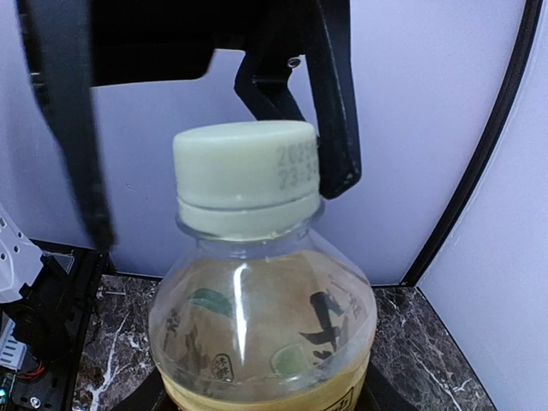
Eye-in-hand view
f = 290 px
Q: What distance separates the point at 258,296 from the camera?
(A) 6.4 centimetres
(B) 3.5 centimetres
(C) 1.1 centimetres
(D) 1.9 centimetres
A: (A)
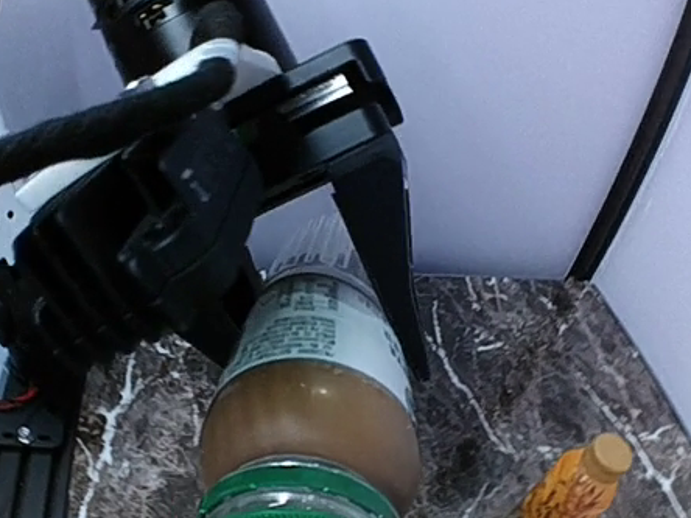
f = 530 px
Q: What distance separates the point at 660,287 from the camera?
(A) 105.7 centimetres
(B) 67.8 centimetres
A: (B)
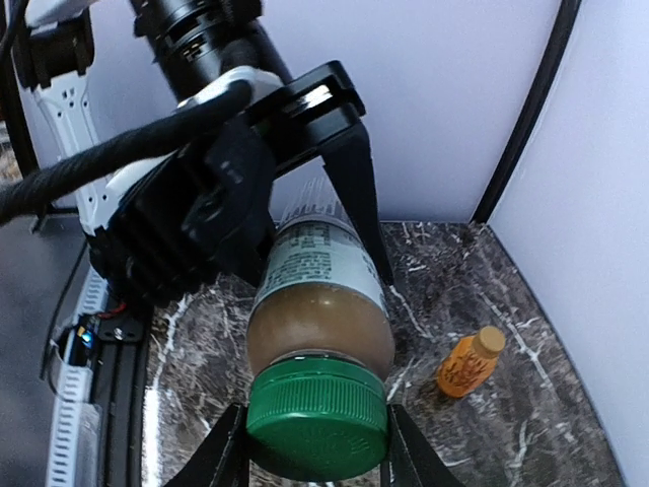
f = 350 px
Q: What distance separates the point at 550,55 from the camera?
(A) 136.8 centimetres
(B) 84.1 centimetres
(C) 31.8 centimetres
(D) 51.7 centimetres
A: (D)
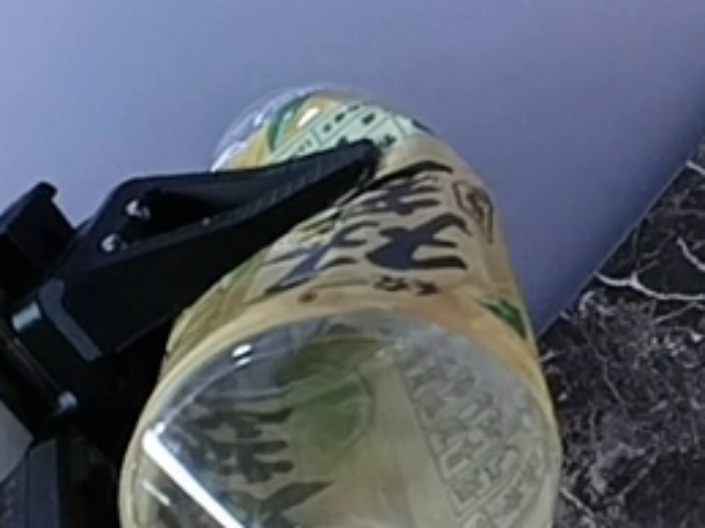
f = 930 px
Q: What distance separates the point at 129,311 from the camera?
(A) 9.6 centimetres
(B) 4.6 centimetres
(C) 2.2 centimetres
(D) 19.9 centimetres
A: (D)
